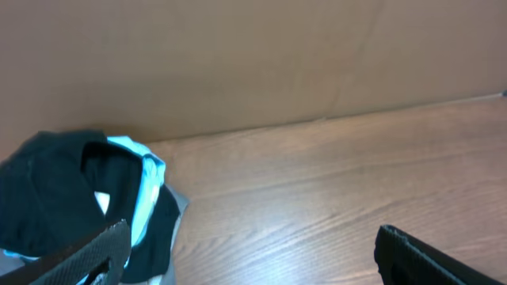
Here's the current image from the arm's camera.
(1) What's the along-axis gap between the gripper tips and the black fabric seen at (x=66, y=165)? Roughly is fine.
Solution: 0.22 m.
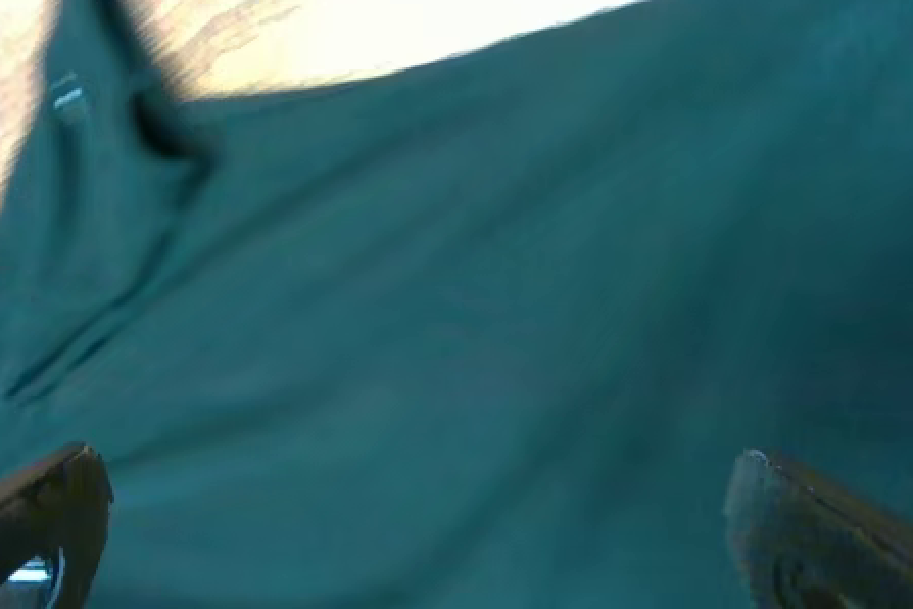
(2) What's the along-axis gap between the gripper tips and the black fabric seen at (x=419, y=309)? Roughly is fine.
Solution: 0.17 m.
